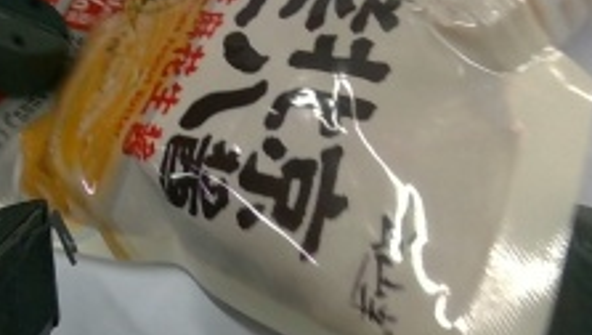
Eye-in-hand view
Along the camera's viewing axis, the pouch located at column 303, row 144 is 4 inches out.
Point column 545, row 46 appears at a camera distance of 4 inches.
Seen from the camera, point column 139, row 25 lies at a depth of 5 inches.
